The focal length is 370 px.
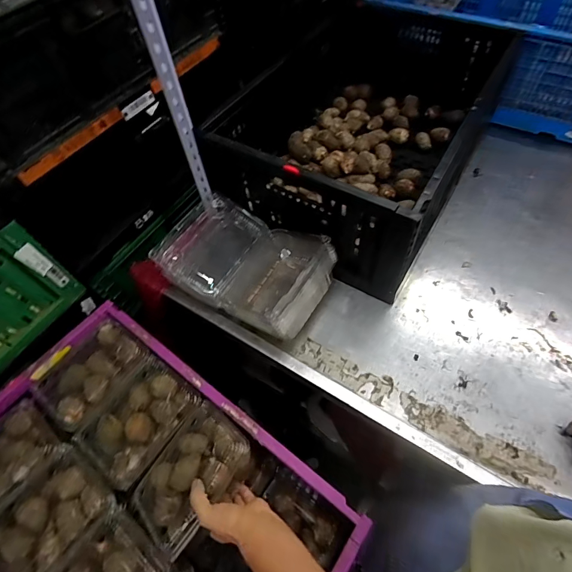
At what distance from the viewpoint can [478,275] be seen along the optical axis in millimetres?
658

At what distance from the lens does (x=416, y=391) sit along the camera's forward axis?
1.856 feet

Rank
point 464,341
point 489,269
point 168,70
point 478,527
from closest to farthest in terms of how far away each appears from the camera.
point 478,527 < point 168,70 < point 464,341 < point 489,269

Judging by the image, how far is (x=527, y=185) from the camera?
753 millimetres

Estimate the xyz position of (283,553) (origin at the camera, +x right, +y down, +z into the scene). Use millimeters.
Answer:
(0, 293, 419)

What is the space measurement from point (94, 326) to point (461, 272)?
0.685m

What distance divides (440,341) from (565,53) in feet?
2.129

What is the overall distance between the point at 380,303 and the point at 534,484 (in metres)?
0.330

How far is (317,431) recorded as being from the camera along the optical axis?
105.3 centimetres

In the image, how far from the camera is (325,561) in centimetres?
54.3

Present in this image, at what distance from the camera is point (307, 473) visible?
1.748 ft

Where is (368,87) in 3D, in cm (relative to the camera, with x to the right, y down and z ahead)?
(21.8, -51.6, 92.8)

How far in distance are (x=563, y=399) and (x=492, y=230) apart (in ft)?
1.073

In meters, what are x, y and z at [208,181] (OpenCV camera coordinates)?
(-0.135, -0.186, 0.659)

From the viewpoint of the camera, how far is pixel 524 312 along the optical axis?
2.022ft

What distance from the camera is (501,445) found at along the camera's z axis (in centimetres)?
51.5

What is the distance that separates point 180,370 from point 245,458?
7.21 inches

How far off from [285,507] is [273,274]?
0.377m

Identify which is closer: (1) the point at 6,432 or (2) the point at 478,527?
(2) the point at 478,527

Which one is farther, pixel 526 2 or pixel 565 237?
pixel 526 2

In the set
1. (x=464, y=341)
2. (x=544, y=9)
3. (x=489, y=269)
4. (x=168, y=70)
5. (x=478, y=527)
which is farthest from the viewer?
(x=544, y=9)

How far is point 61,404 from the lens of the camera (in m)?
0.629

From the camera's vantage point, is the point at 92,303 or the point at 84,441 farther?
the point at 92,303
